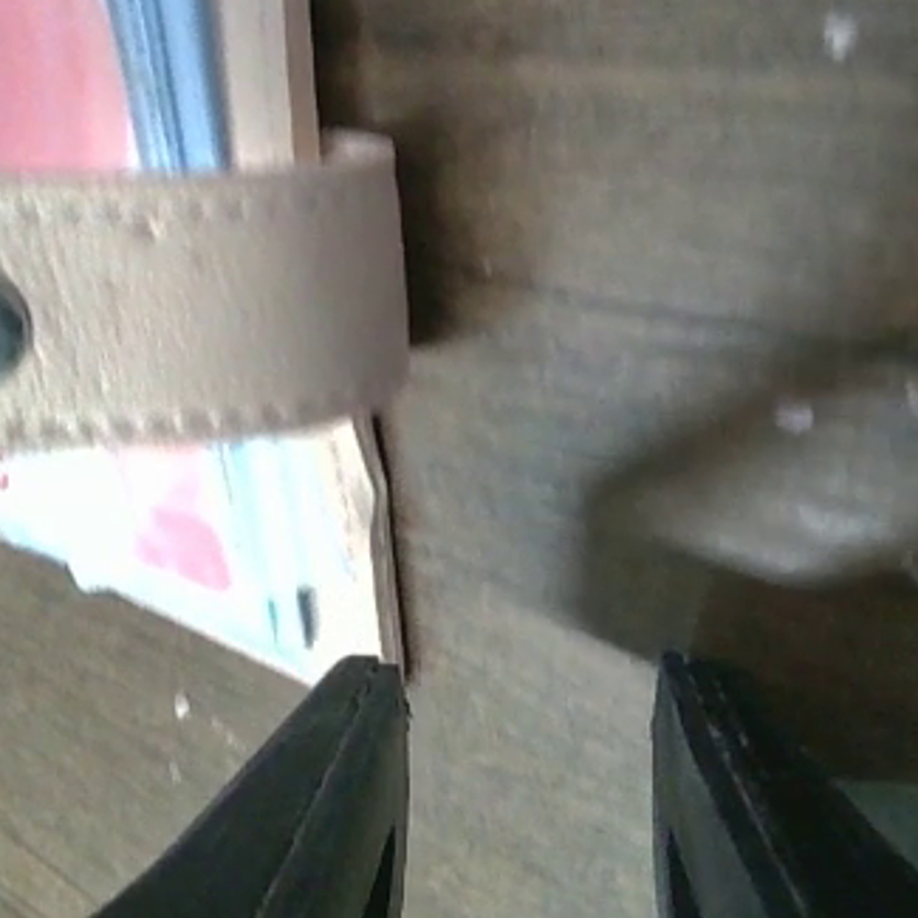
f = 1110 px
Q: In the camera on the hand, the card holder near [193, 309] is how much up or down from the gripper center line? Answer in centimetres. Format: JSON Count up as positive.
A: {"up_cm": 3.7}
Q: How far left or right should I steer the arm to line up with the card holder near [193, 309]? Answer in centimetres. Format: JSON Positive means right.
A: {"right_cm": -2.6}
